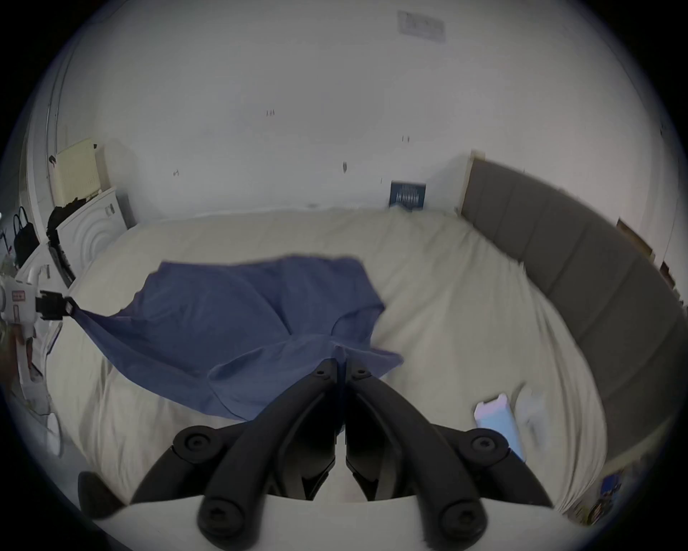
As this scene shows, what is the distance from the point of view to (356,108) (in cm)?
69.9

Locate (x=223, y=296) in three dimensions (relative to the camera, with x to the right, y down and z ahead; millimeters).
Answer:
(-236, 39, 351)

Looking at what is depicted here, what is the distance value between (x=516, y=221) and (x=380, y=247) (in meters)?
0.485

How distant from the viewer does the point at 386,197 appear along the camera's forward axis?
97.5 cm

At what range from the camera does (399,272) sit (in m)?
0.431

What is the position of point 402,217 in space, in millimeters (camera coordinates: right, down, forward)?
(196, -195, 645)

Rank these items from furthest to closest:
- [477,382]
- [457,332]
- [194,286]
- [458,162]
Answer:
[458,162]
[194,286]
[457,332]
[477,382]

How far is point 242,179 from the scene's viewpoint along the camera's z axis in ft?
3.026

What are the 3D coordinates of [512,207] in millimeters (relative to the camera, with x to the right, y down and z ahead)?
(572, -232, 509)

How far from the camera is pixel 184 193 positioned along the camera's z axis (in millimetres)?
952

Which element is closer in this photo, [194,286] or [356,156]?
[194,286]

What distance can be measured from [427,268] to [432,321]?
14.6cm

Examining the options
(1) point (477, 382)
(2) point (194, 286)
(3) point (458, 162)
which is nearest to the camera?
(1) point (477, 382)

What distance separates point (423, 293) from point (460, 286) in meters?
0.092

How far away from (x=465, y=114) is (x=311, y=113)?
2.374 ft

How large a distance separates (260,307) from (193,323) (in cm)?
13.6

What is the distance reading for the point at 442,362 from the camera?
276mm

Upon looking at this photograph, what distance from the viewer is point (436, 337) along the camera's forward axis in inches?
12.14

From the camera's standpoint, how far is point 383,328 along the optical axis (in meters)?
0.330

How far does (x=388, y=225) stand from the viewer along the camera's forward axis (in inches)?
23.72

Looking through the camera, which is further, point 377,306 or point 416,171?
point 416,171

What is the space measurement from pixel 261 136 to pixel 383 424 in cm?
110.2

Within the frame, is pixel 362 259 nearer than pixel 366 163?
Yes
